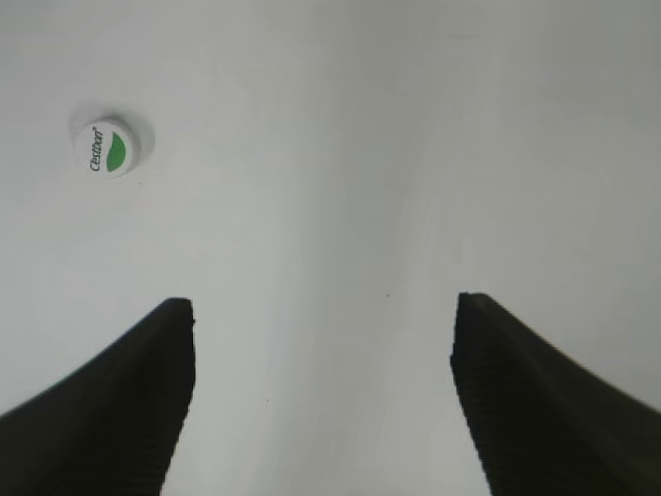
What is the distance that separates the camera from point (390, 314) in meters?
0.316

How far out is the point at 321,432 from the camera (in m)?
0.336

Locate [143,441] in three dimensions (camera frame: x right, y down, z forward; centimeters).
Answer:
(-3.4, 3.8, 9.1)

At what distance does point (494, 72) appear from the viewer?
0.915 feet

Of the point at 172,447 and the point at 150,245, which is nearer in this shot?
the point at 172,447

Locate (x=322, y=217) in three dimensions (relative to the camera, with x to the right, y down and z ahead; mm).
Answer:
(-6, -7, 295)

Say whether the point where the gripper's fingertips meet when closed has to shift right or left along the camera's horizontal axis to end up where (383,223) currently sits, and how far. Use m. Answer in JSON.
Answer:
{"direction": "right", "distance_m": 0.031}

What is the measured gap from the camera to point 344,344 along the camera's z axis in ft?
1.047

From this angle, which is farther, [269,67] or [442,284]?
[442,284]

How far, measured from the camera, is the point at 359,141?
284 mm

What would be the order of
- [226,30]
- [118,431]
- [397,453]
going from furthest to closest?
[397,453] > [226,30] > [118,431]

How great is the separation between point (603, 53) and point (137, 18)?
0.248 metres

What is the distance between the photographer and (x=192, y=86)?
0.269 m

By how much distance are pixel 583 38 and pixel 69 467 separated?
303mm

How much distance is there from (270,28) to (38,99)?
0.126 m

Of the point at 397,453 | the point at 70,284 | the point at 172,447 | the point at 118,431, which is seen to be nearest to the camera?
the point at 118,431

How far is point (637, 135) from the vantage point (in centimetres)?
29.5

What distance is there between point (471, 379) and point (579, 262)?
23.9 cm

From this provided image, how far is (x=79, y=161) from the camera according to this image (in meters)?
0.265

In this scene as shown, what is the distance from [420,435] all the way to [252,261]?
0.166 m

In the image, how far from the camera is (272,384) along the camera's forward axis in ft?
1.059

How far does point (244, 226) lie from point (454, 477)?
230 mm

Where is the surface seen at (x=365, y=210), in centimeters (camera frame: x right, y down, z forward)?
(1.9, -1.1, 29.5)

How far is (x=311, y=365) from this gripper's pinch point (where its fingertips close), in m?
0.210

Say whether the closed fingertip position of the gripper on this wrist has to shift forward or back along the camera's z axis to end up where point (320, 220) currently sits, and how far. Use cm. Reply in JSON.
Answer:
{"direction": "forward", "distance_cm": 17.4}

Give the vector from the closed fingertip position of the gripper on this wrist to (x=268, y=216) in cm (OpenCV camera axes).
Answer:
(-3.6, -3.3, 17.1)

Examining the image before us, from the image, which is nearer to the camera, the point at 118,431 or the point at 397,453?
the point at 118,431
